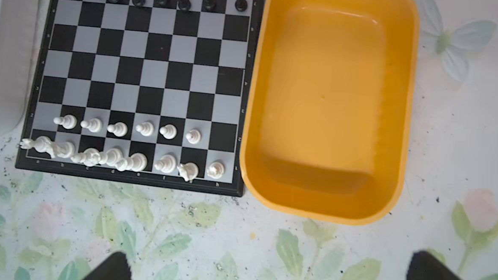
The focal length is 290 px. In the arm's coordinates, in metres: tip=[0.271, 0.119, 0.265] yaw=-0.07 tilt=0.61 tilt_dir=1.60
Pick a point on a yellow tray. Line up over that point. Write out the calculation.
Yellow tray: at (410, 81)
Where the gripper would land: (280, 180)
Gap right in the picture: about 0.134 m
Gap up in the picture: about 0.098 m
Picture right, in the arm's axes = (cos(yaw), sin(yaw)) = (cos(-0.07), sin(-0.07)) = (0.998, -0.070)
Picture up, in the arm's axes = (-sin(yaw), cos(yaw)) = (0.070, 0.998)
Move = gap right * picture right + gap up * picture up = 0.134 * (0.998, -0.070) + 0.098 * (0.070, 0.998) = (0.141, 0.088) m
Target = tip + move = (0.271, 0.119) + (0.141, 0.088) = (0.412, 0.207) m
Distance to move = sqrt(0.141^2 + 0.088^2) = 0.166 m
Lined up before the move (within 0.02 m)? 0.166 >= 0.02, so no
